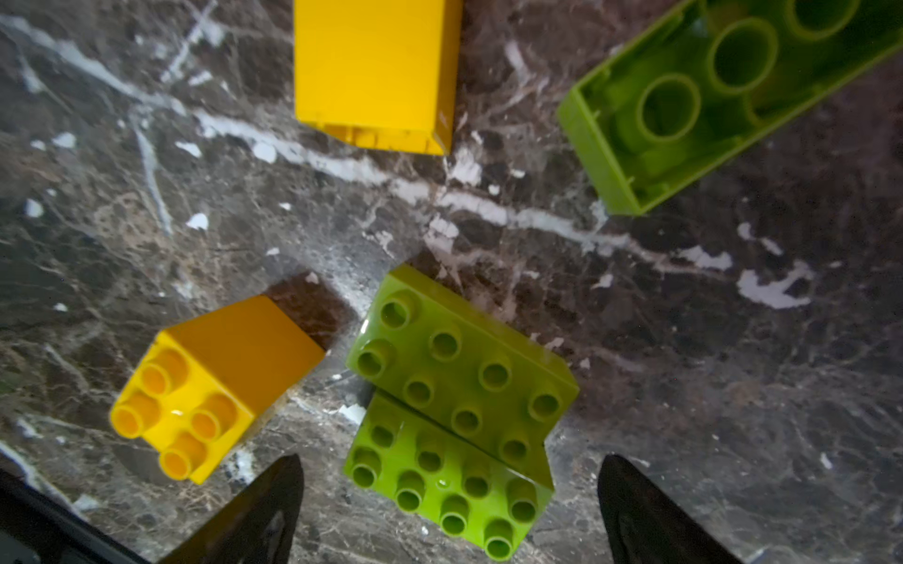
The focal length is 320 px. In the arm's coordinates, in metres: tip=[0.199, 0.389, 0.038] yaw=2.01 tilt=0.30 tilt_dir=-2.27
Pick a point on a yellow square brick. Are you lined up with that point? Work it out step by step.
Yellow square brick: pixel (206, 386)
Spot straight below the gripper: (451, 460)
Offset right in the picture ≈ -0.062 m
Offset up in the picture ≈ 0.028 m
Picture right, in the arm's axes = (cos(yaw), sin(yaw)) = (cos(2.01), sin(2.01)) = (-0.425, 0.905)
Picture up, in the arm's axes = (-sin(yaw), cos(yaw)) = (-0.905, -0.425)
Move = offset right · picture right + offset up · picture up = -0.062 · (-0.425, 0.905) + 0.028 · (-0.905, -0.425) = (0.001, -0.068) m
New position = tip + move = (0.199, 0.389) + (0.001, -0.068) = (0.200, 0.321) m
Distance to move = √(0.001² + (-0.068)²) = 0.068 m
Lined up (within 0.02 m)? 0.068 ≥ 0.02, so no
